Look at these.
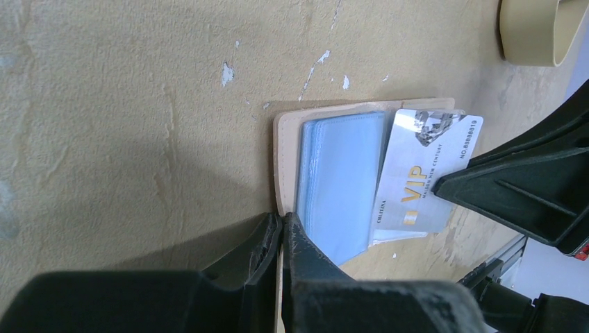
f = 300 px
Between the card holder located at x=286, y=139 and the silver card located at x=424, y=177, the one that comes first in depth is the card holder.
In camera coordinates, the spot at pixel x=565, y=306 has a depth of 37.9 centimeters.
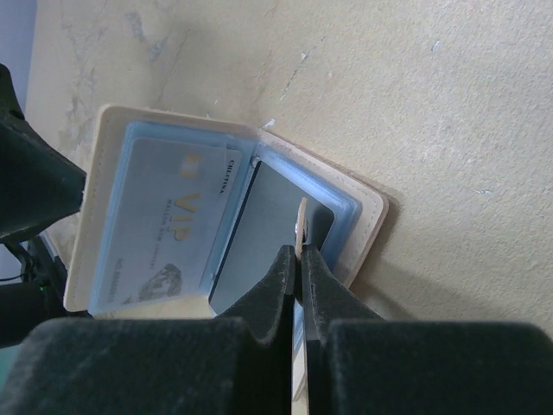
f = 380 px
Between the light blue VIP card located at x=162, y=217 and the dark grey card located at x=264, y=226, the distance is 4.8 centimeters.
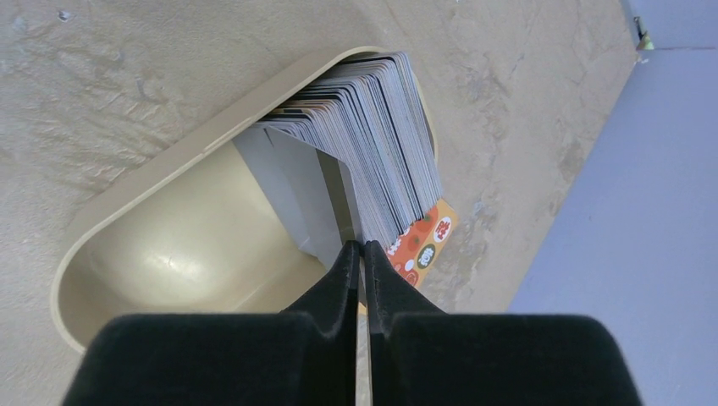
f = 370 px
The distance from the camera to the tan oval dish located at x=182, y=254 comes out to 19.1 centimeters.
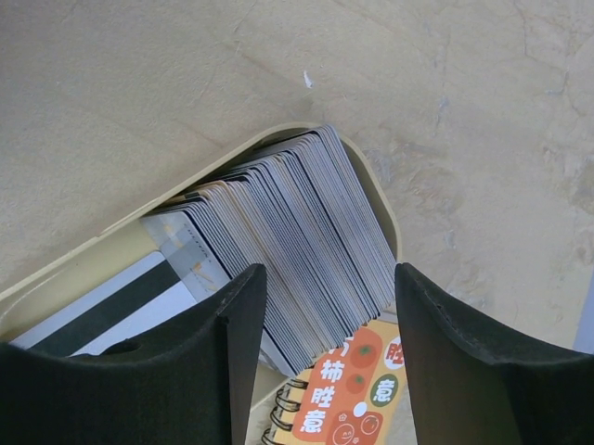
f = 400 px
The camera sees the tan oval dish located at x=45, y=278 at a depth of 18.2 centimeters.
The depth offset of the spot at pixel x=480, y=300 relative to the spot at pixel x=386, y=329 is 3.9 centimeters.
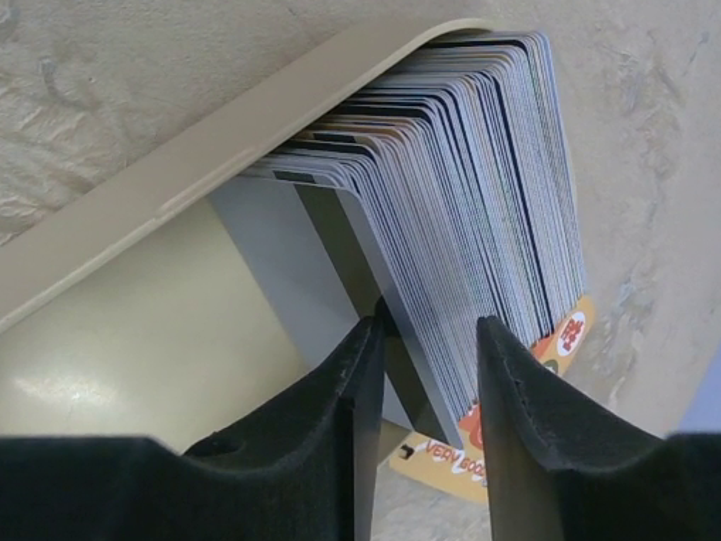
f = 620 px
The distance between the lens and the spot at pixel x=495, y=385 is 9.9 centimeters.
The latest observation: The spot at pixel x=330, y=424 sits 8.4 centimeters from the camera.
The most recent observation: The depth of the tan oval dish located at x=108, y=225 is 13.1 centimeters.
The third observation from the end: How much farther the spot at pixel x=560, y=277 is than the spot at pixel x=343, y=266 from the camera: 31.7 centimeters.
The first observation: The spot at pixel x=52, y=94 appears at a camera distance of 8.5 centimeters.
